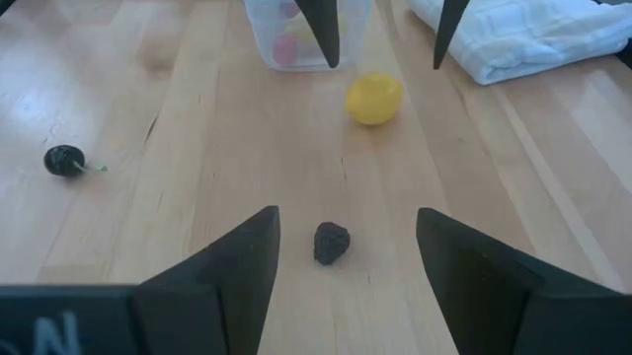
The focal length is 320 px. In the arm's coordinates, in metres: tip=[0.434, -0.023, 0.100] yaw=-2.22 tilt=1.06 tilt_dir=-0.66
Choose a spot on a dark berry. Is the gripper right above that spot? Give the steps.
Dark berry: pixel (332, 238)
Spot straight below the gripper: (334, 323)
Error right in the picture: about 0.000 m
Error up in the picture: about 0.048 m
Picture right, in the arm's axes = (cos(yaw), sin(yaw)) = (cos(-2.22), sin(-2.22)) = (-0.605, -0.797)
Picture up, in the arm's axes = (-sin(yaw), cos(yaw)) = (0.797, -0.605)
Move = error right * picture right + error up * picture up = 0.000 * (-0.605, -0.797) + 0.048 * (0.797, -0.605) = (0.038, -0.029) m
New position = tip + move = (0.434, -0.023) + (0.038, -0.029) = (0.472, -0.052) m
Distance to move = sqrt(0.038^2 + (-0.029)^2) = 0.048 m
Lined up (within 0.02 m)? 0.048 >= 0.02, so no
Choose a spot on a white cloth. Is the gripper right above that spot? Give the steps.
White cloth: pixel (520, 37)
Spot straight below the gripper: (334, 323)
Error right in the picture: about 0.183 m
Error up in the picture: about 0.239 m
Picture right, in the arm's axes = (cos(yaw), sin(yaw)) = (cos(-2.22), sin(-2.22)) = (-0.605, -0.797)
Picture up, in the arm's axes = (-sin(yaw), cos(yaw)) = (0.797, -0.605)
Move = error right * picture right + error up * picture up = 0.183 * (-0.605, -0.797) + 0.239 * (0.797, -0.605) = (0.080, -0.290) m
New position = tip + move = (0.434, -0.023) + (0.080, -0.290) = (0.514, -0.313) m
Distance to move = sqrt(0.080^2 + (-0.290)^2) = 0.301 m
Lined up (within 0.02 m)? 0.301 >= 0.02, so no
